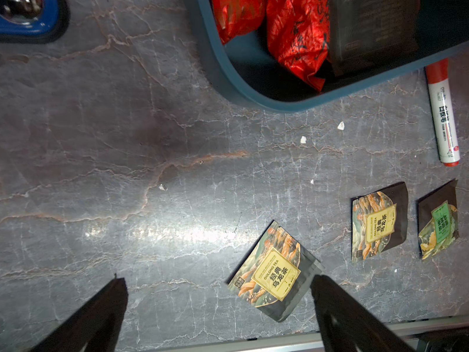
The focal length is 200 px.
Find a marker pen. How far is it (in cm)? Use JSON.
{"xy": [436, 70], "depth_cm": 22.0}
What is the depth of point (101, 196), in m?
0.157
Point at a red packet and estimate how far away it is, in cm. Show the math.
Location: (297, 18)
Opposite edges: (268, 45), (328, 45)
Span in pixels = 328 - 268 = 60 px
Physical span ≈ 4.1 cm
Depth = focal length × physical span / span in pixels = 200 × 4.1 / 60 = 13.7 cm
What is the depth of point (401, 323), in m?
0.296
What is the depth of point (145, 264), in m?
0.175
